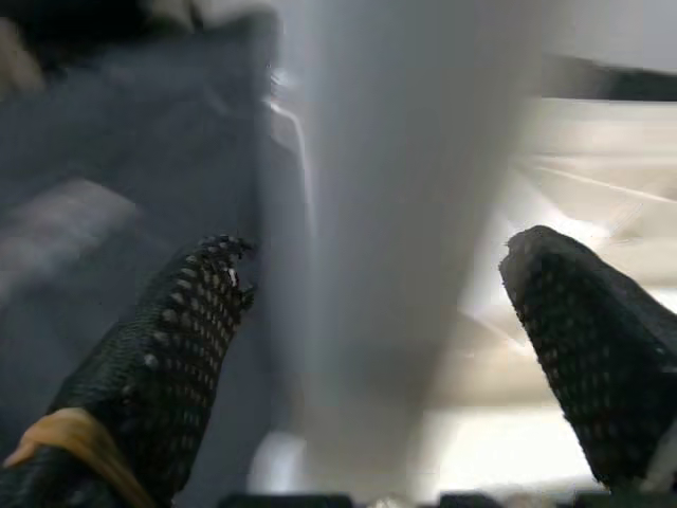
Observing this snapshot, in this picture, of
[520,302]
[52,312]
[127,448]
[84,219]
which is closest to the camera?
[127,448]

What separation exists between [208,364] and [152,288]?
16 millimetres

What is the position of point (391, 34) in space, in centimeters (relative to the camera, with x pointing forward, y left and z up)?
(6.4, -0.8, 3.3)

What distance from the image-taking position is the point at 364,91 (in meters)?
0.073

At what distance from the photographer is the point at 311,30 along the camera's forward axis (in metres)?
0.074

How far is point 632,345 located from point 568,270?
0.061 feet

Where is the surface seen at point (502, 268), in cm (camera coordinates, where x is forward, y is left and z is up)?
(9.7, -3.7, -0.5)

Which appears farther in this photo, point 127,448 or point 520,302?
point 520,302

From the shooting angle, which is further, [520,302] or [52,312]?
[52,312]

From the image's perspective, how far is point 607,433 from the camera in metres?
0.065

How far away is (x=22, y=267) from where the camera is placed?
0.927 feet

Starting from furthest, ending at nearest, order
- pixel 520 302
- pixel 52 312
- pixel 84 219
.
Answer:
pixel 84 219
pixel 52 312
pixel 520 302

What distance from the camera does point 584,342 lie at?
0.238 ft

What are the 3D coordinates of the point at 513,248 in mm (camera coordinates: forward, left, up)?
(94, -39, 0)

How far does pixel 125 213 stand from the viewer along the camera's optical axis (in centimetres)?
33.9

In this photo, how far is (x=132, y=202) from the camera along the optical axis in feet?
1.151

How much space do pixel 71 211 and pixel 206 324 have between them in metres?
0.323

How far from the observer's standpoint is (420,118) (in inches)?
2.86

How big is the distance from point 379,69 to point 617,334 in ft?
0.186

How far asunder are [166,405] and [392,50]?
0.064 meters

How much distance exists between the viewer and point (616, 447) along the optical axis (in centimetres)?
6.4

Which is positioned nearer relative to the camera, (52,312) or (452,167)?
(452,167)
